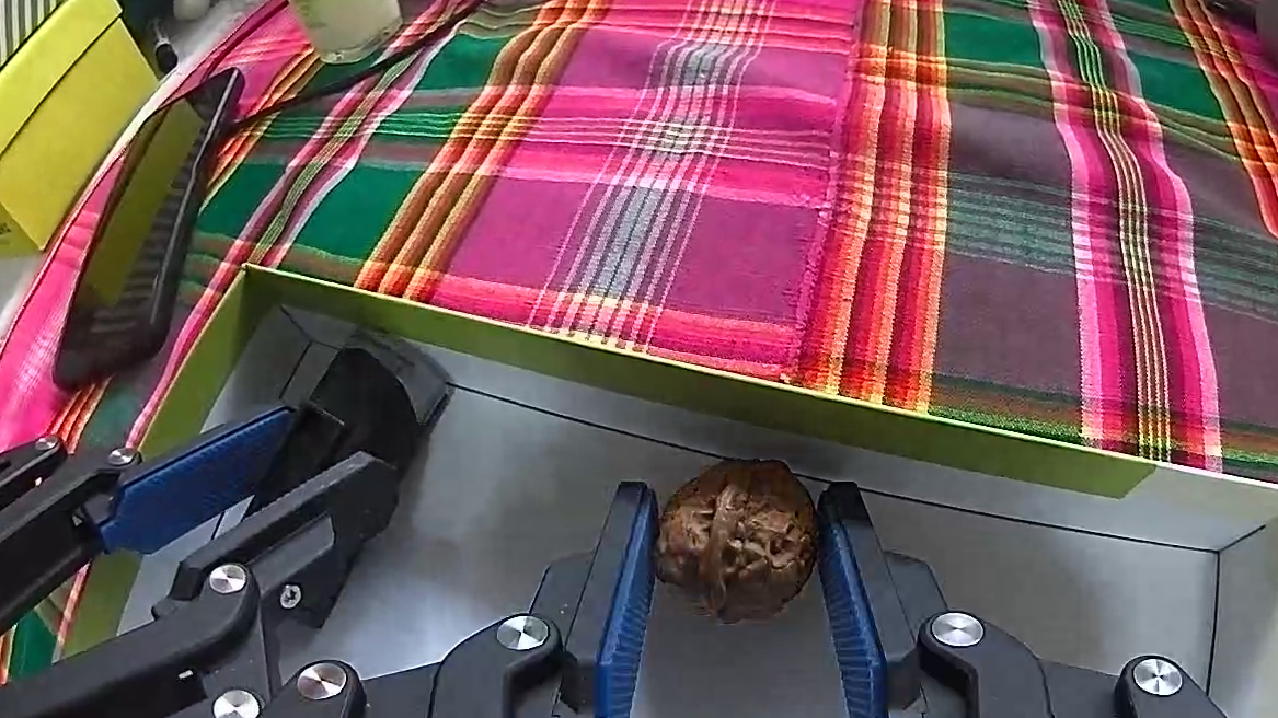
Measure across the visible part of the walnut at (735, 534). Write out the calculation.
Real span ≈ 2.8 cm
Opposite edges: (735, 461), (735, 621)
Span in pixels = 621 - 461 = 160 px
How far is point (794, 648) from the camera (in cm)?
11.7
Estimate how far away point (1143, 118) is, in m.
0.187
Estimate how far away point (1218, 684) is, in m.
0.096
